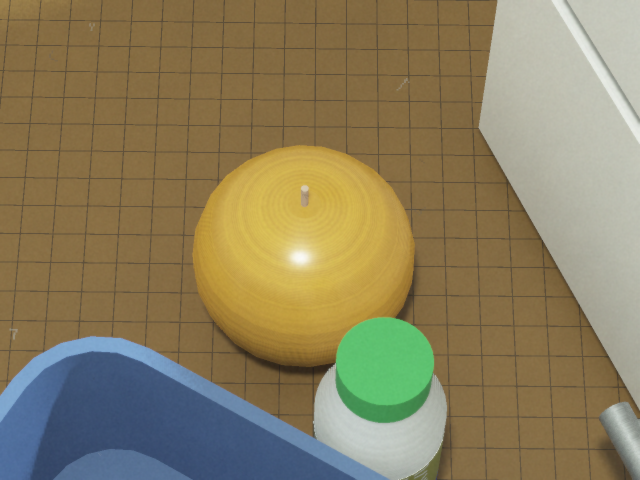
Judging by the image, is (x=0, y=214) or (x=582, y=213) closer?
(x=582, y=213)

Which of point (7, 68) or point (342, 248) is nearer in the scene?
point (342, 248)

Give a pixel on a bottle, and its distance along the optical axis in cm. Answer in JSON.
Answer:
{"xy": [384, 401], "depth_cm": 62.0}

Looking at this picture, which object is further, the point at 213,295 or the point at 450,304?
the point at 450,304

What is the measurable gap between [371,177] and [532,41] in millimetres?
73

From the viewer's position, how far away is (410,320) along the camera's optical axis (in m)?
0.758

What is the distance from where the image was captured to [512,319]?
0.759m

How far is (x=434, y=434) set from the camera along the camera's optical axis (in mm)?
648

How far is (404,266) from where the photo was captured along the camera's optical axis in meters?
0.712

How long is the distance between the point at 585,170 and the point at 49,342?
20.6 centimetres

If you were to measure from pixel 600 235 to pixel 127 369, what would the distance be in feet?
0.557

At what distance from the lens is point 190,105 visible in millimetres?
803

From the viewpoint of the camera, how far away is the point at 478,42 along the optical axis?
2.691 ft

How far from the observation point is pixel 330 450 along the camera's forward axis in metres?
0.644

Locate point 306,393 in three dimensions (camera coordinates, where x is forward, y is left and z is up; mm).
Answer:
(742, 5, -56)

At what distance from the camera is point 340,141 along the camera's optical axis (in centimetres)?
79.6

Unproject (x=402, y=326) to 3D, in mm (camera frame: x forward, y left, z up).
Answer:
(633, -25, -27)

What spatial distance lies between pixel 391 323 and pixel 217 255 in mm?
92
